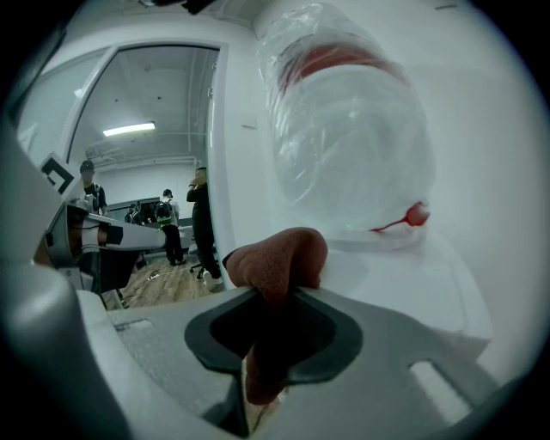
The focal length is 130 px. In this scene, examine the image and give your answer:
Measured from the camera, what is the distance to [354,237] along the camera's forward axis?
0.445ft

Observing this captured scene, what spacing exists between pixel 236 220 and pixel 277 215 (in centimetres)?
20.8

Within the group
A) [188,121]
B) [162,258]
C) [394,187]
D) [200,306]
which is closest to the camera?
[200,306]

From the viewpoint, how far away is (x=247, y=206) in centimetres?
67.0

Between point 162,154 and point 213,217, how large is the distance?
166.12 inches

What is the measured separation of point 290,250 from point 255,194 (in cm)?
61.8

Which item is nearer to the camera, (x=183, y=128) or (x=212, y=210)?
(x=212, y=210)

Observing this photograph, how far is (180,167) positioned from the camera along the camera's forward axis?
325.6cm

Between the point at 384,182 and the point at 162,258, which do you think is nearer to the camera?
the point at 384,182

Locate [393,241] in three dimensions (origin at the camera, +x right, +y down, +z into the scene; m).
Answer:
(0.124, 0.022, 0.109)

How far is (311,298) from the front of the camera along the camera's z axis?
0.08m

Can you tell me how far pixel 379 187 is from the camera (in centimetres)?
10.4

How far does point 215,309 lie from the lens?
6.2 centimetres

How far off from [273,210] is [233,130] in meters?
0.50

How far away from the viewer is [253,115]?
0.66m

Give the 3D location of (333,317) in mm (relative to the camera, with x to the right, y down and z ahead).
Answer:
(31, 52, 57)

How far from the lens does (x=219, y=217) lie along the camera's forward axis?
0.61 meters

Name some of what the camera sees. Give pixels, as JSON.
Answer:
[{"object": "glass partition", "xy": [155, 112]}]
